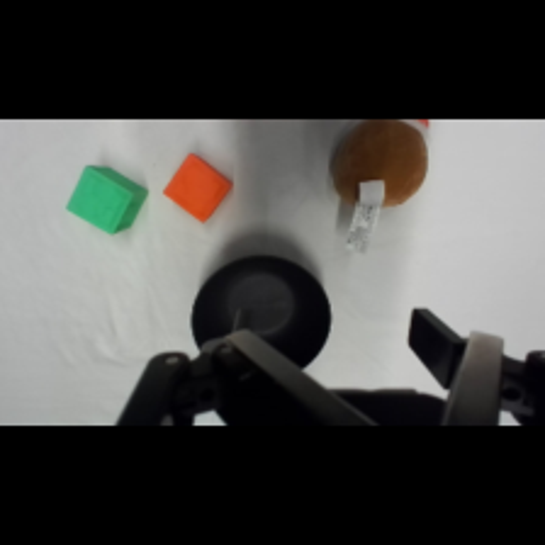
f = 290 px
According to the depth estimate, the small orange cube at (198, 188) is 330 millimeters from the camera.
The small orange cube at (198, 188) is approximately 52 millimeters in width.
